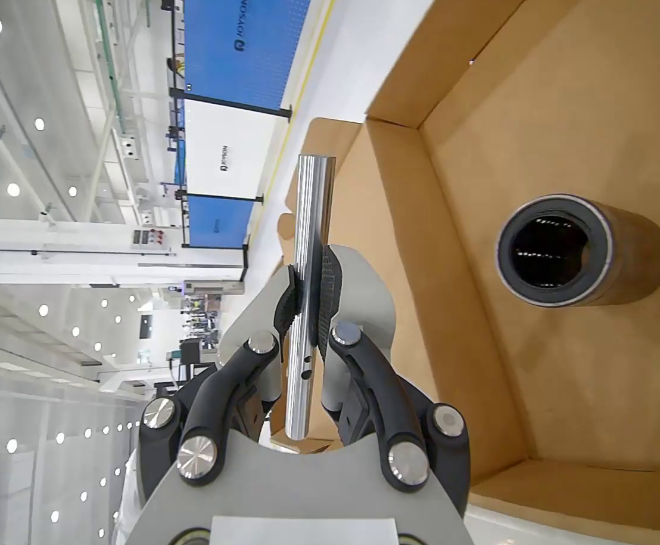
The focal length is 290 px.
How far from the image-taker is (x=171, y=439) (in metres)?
0.065

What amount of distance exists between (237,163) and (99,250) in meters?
2.212

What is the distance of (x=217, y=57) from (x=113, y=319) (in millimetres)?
4861

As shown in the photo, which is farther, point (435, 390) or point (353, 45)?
point (353, 45)

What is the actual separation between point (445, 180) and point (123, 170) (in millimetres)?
6099

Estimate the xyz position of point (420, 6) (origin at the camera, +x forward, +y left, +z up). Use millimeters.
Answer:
(1236, -413, 1202)

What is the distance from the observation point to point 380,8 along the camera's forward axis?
1.517 m

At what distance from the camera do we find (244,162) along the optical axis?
335.0cm

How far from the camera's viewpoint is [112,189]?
494.7cm

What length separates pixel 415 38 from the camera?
8.71 inches

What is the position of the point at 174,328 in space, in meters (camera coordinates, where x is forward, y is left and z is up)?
(5.194, 2.924, -1.069)

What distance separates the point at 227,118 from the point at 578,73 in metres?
3.222

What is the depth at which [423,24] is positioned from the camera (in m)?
0.211

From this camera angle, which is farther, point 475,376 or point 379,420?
point 475,376

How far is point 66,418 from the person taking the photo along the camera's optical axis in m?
4.493

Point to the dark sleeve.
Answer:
(584, 256)

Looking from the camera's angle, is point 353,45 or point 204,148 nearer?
point 353,45

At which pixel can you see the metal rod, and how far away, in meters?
(314,208), 0.111 meters

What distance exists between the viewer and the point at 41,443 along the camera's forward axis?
3.865 m
